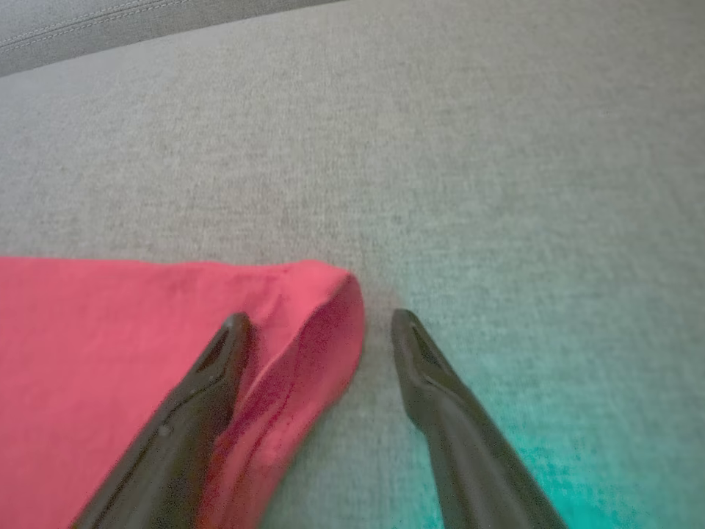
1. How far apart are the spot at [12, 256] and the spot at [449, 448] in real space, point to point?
15.9 centimetres
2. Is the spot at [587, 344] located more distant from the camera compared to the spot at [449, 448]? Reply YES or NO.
YES
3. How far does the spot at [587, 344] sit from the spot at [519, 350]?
1.7 centimetres
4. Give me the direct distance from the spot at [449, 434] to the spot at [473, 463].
0.7 centimetres
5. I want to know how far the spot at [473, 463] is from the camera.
6.4 centimetres
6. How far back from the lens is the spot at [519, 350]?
9.5 centimetres
